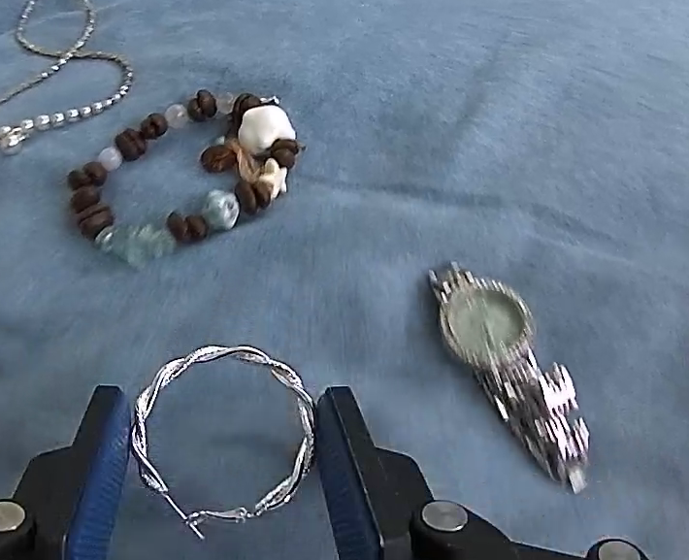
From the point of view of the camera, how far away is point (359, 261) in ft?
0.518

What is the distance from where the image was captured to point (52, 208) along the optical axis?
17.8 cm

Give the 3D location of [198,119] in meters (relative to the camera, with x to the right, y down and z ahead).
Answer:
(-0.048, -0.054, 0.192)

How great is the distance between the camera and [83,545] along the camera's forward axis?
7.4 cm

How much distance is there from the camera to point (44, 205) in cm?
17.9

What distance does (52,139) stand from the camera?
0.196 m

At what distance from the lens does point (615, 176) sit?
0.166 m

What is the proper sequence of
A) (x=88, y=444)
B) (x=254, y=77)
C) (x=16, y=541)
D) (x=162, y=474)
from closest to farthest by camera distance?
(x=16, y=541)
(x=88, y=444)
(x=162, y=474)
(x=254, y=77)

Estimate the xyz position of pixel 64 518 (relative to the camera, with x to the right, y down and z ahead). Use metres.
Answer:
(-0.039, 0.035, 0.074)

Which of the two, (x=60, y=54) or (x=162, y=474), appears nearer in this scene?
(x=162, y=474)

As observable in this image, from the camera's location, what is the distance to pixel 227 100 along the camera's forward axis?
193mm

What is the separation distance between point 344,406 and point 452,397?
32mm

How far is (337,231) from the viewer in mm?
164

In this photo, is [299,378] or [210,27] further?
[210,27]

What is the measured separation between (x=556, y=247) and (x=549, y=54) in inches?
3.38

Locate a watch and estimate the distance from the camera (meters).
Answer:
(485, 325), 0.143 meters

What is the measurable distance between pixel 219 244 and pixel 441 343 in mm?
68

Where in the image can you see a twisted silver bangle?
(230, 356)

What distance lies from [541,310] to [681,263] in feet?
0.151
